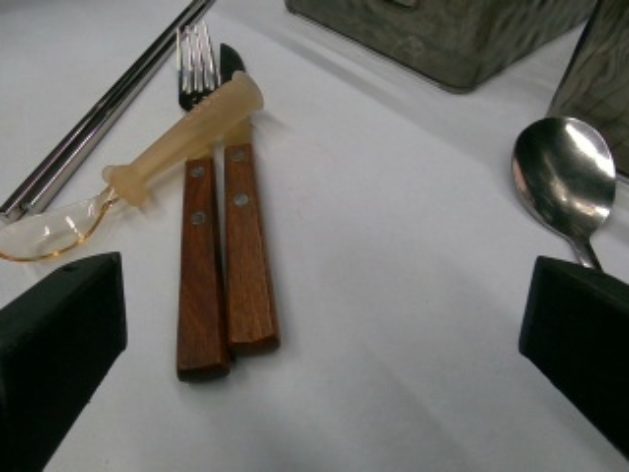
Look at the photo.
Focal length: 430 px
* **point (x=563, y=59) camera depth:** 23.7 cm
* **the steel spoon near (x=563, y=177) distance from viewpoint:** 16.7 cm
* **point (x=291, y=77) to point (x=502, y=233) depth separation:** 7.1 cm
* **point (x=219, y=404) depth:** 12.7 cm
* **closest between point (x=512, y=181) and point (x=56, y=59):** point (x=512, y=181)
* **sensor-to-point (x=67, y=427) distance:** 6.4 cm
